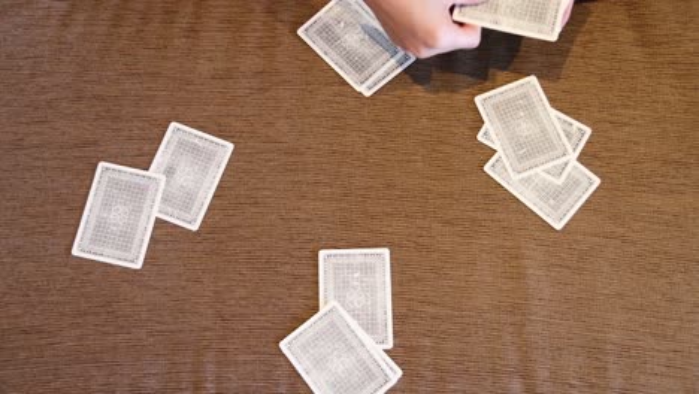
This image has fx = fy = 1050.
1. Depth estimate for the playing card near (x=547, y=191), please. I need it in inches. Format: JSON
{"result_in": 38.8}
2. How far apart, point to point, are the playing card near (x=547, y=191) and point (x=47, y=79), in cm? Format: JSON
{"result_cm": 49.1}
